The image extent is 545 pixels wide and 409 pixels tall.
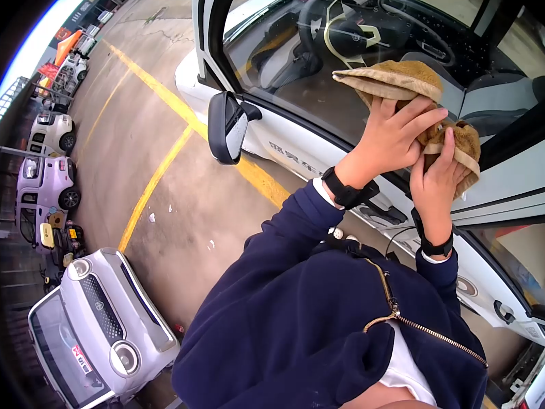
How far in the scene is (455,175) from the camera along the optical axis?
0.210 meters

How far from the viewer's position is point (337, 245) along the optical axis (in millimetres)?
462

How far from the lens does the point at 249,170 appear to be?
5.167 feet

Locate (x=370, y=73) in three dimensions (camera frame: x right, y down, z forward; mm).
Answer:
(110, -158, 192)

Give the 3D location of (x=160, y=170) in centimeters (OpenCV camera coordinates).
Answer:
(-111.3, -35.2, 186.0)

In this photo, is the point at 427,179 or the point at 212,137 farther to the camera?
the point at 212,137

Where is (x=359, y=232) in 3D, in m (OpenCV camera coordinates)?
(0.524, 0.162, 1.176)

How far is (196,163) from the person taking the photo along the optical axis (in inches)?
67.10

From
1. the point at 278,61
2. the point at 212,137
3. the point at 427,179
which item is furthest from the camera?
the point at 278,61

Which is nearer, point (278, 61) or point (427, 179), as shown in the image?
point (427, 179)

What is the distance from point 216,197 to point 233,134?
1.148m

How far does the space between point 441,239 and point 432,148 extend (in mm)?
151

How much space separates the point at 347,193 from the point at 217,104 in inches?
14.67

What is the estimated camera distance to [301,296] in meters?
0.195

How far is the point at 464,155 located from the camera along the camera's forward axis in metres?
0.169

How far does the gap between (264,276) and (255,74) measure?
0.736 m

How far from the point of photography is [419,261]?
0.295 m

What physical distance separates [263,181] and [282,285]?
1.344 metres

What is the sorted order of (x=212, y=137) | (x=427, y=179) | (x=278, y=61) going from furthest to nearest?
(x=278, y=61) → (x=212, y=137) → (x=427, y=179)

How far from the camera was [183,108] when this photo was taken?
190.0 centimetres

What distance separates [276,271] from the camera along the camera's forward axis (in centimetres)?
23.8

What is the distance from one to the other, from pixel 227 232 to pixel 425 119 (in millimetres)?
1508
